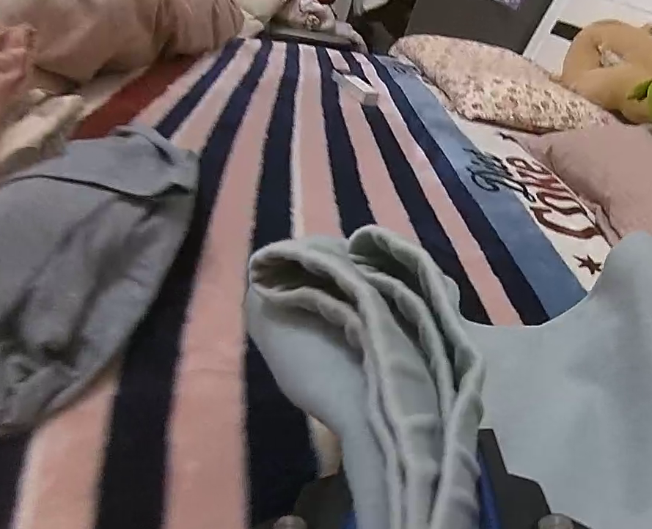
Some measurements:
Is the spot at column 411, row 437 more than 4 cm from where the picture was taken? yes
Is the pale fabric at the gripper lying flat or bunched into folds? It is bunched into folds.
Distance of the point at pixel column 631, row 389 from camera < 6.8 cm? no
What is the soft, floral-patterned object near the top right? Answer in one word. Pillow
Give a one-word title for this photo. Laundry
